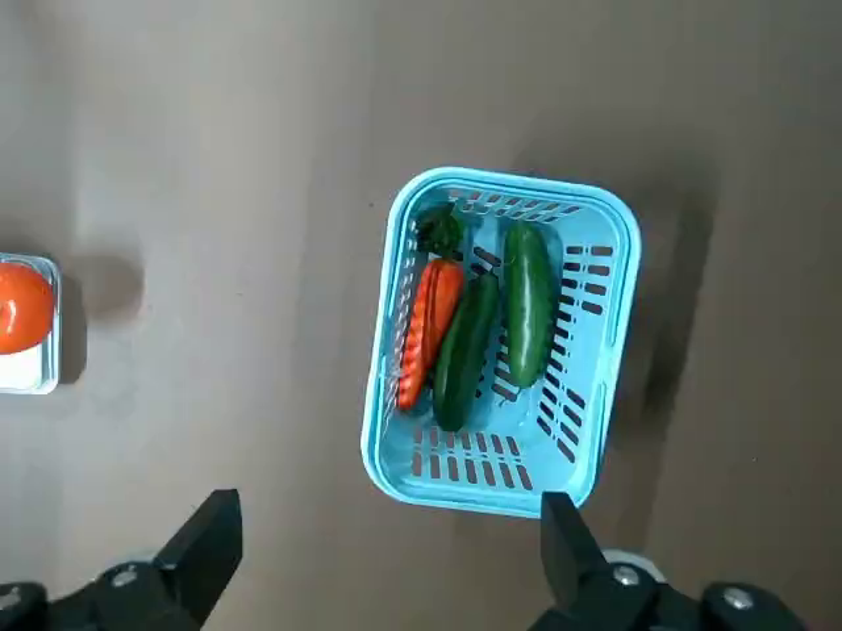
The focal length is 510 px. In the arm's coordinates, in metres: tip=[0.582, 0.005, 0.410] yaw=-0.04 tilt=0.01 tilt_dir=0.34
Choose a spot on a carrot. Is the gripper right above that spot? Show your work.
Carrot: at (440, 285)
Where the gripper would land: (413, 329)
Offset right in the picture ~ 0.027 m
Offset up in the picture ~ 0.045 m
Picture right, in the arm's axes = (cos(yaw), sin(yaw)) = (cos(-0.04), sin(-0.04)) = (0.999, -0.040)
Picture up, in the arm's axes = (-sin(yaw), cos(yaw)) = (0.040, 0.999)
Move = offset right * picture right + offset up * picture up = 0.027 * (0.999, -0.040) + 0.045 * (0.040, 0.999) = (0.029, 0.044) m
Goal = tip + move = (0.582, 0.005) + (0.029, 0.044) = (0.611, 0.049) m
Distance to move = sqrt(0.029**2 + 0.044**2) = 0.053 m
Lined up (within 0.02 m)? 0.053 >= 0.02, so no
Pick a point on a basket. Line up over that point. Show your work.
Basket: at (530, 441)
Where the gripper would land: (413, 329)
Offset right in the picture ~ 0.122 m
Offset up in the picture ~ -0.119 m
Picture right, in the arm's axes = (cos(yaw), sin(yaw)) = (cos(-0.04), sin(-0.04)) = (0.999, -0.040)
Picture up, in the arm's axes = (-sin(yaw), cos(yaw)) = (0.040, 0.999)
Move = offset right * picture right + offset up * picture up = 0.122 * (0.999, -0.040) + (-0.119) * (0.040, 0.999) = (0.117, -0.124) m
Goal = tip + move = (0.582, 0.005) + (0.117, -0.124) = (0.699, -0.119) m
Distance to move = sqrt(0.117**2 + (-0.124)**2) = 0.170 m
Lined up before moving (within 0.02 m)? 0.170 >= 0.02, so no
